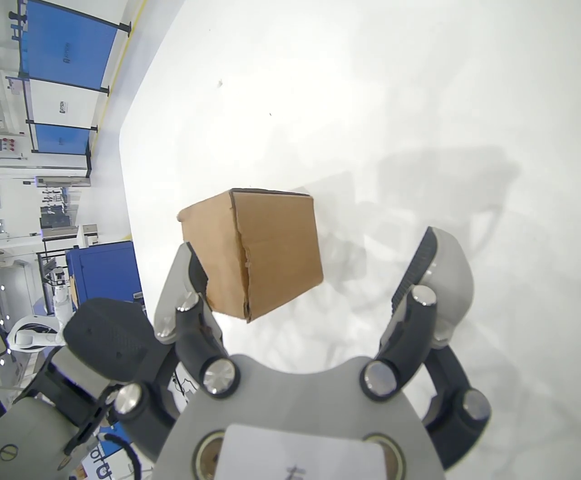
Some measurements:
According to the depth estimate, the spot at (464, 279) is 0.075 metres from the camera.
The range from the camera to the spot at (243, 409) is 0.053 metres.
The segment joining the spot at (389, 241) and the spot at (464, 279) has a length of 0.080 metres.
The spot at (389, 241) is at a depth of 0.154 metres.
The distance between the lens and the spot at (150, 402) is 0.061 metres.
